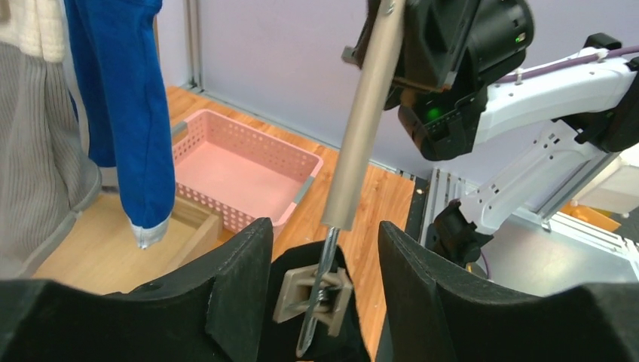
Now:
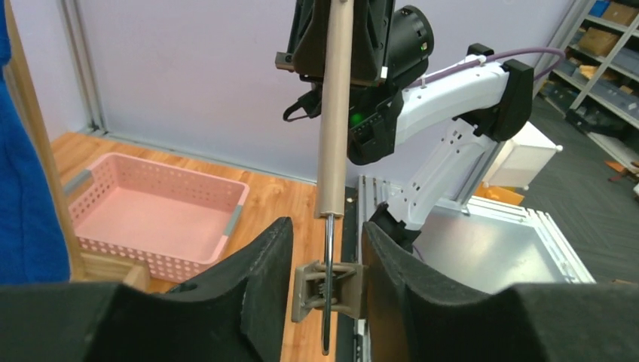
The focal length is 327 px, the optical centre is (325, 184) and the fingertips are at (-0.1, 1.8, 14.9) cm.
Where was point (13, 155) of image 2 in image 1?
[149, 94]
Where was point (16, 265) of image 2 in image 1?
[138, 188]
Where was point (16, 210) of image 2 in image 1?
[145, 141]
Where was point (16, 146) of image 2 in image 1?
[153, 87]
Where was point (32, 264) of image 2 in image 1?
[149, 190]
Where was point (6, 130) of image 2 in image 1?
[148, 72]
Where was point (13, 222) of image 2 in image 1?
[142, 151]
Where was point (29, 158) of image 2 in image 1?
[160, 99]
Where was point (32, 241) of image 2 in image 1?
[152, 170]
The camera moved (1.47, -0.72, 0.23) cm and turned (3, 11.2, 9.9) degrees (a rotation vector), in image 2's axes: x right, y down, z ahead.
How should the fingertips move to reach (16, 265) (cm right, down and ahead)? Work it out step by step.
Same point in image 1: (138, 188)
Lens distortion: small, but the shift is too small to rely on once the turn is undone
Depth ≈ 17.4 cm
Right of the camera ≈ -16.7 cm
Down from the camera ≈ 4.4 cm
Offset = (right, down, depth) − fingertips = (-16.7, 4.4, 17.4) − (-0.1, 1.8, 14.9) = (-16.6, 2.6, 2.5) cm
Would the fingertips close on that exact spot? no
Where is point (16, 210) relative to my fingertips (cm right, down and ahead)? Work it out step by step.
Same point in image 1: (145, 141)
Lens distortion: small, but the shift is too small to rely on once the turn is undone
Depth ≈ 16.6 cm
Right of the camera ≈ -16.0 cm
Down from the camera ≈ 1.3 cm
Offset = (right, down, depth) − fingertips = (-16.0, 1.3, 16.6) − (-0.1, 1.8, 14.9) = (-15.9, -0.5, 1.7) cm
Would the fingertips close on that exact spot? no
